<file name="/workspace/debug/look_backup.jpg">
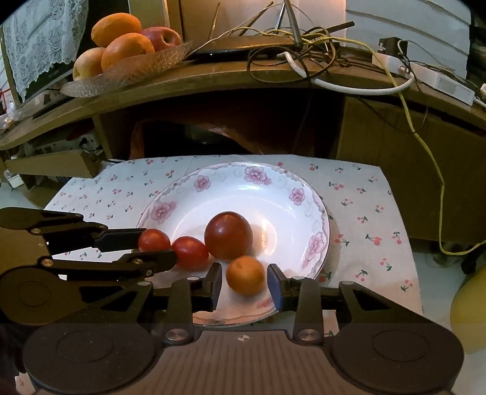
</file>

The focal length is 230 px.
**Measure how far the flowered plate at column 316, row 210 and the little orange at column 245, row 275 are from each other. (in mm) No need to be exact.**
The estimated distance from the little orange at column 245, row 275 to the flowered plate at column 316, row 210 is 89 mm.

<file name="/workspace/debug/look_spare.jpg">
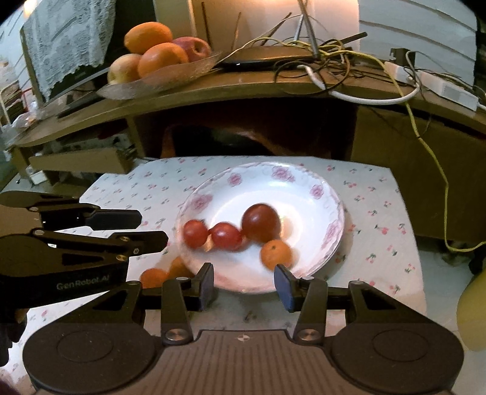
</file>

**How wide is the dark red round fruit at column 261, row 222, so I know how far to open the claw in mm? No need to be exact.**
From the image, the width of the dark red round fruit at column 261, row 222 is estimated at 41 mm.

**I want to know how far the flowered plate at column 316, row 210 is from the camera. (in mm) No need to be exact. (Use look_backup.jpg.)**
The flowered plate at column 316, row 210 lies at roughly 200 mm from the camera.

